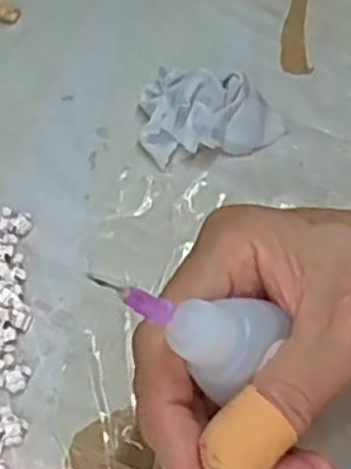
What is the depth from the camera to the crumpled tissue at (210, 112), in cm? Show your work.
Opposite edges: (140, 126), (284, 126)
True span across the view ≈ 7.0 cm
Span in pixels = 284 - 140 = 144 px
Focal length ≈ 770 px
Depth = focal length · true span / span in pixels = 770 · 7.0 / 144 = 37.4 cm
